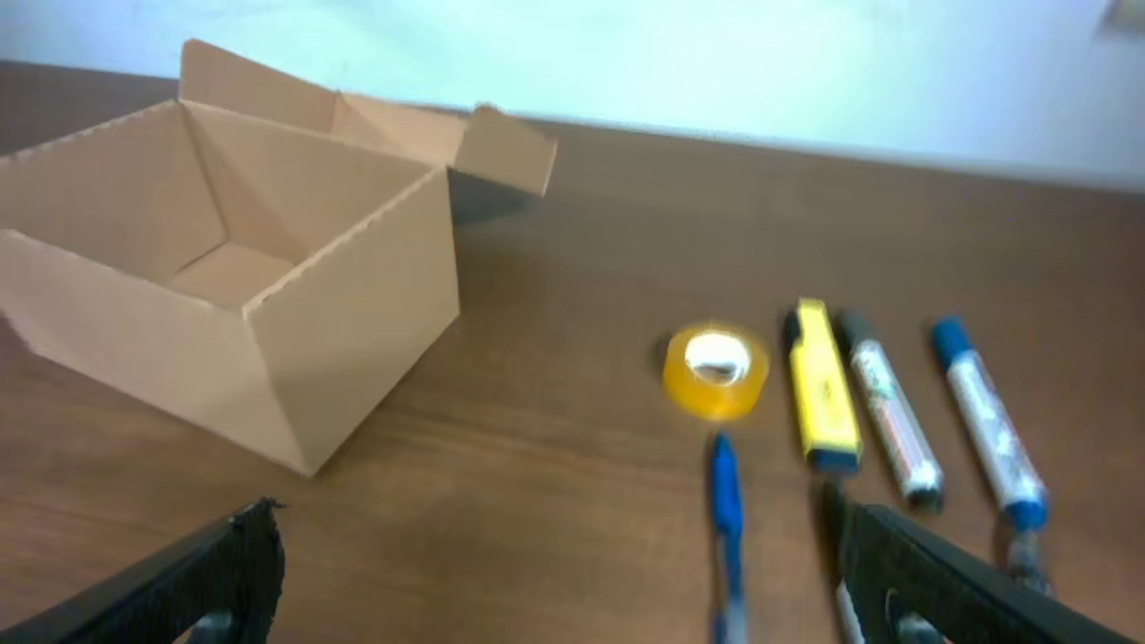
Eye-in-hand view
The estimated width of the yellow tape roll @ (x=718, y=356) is 53 mm.
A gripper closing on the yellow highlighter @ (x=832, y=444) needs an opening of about 28 mm.
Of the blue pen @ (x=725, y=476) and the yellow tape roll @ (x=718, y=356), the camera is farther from the yellow tape roll.
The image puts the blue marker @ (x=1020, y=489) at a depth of 267 mm.
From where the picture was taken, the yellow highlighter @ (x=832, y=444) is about 282 mm away.
